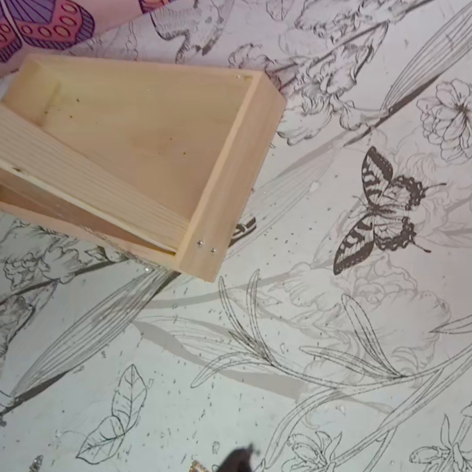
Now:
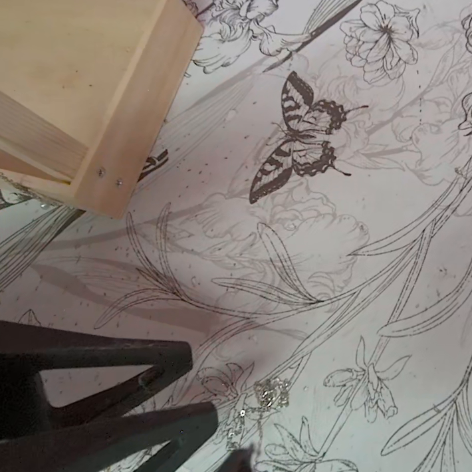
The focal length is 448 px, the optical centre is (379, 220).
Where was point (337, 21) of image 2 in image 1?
[414, 98]
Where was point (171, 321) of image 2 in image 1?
[262, 385]
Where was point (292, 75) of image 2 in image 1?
[372, 150]
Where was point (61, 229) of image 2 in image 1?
[159, 289]
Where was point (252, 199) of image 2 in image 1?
[336, 270]
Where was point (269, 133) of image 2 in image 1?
[351, 207]
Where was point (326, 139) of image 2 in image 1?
[406, 215]
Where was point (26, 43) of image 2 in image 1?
[125, 110]
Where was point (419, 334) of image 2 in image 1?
out of view
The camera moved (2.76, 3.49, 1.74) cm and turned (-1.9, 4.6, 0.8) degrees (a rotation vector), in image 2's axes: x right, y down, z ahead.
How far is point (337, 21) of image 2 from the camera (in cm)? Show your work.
In image 1: (414, 98)
Lens distortion: small, but non-square pixels can throw off triangulation
Estimated depth ≈ 31.9 cm
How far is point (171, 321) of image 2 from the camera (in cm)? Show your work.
In image 1: (262, 385)
Lens distortion: small, but non-square pixels can throw off triangulation
Estimated depth ≈ 27.0 cm
